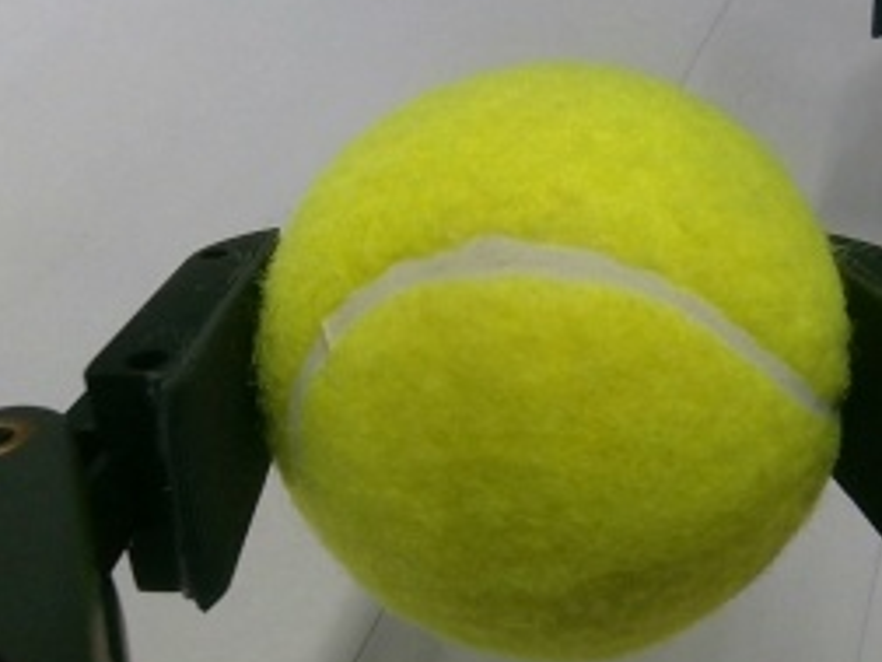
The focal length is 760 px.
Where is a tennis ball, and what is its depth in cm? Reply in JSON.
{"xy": [554, 331], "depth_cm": 5.5}
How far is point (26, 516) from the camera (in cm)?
6.0
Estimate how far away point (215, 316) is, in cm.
7.9
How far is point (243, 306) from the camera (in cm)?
8.6
